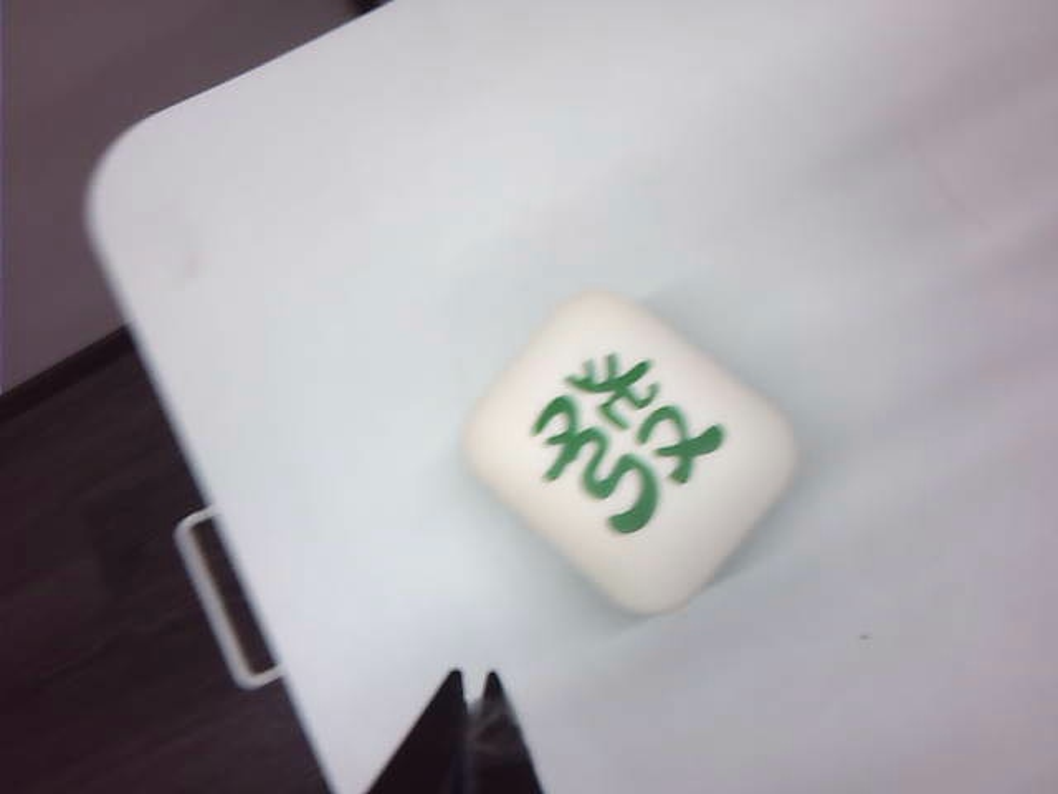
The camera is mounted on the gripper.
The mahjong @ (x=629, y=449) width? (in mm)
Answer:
96 millimetres
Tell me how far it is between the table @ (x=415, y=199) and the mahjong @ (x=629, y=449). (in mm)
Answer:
172 millimetres
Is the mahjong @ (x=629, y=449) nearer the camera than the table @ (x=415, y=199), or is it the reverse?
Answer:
the mahjong
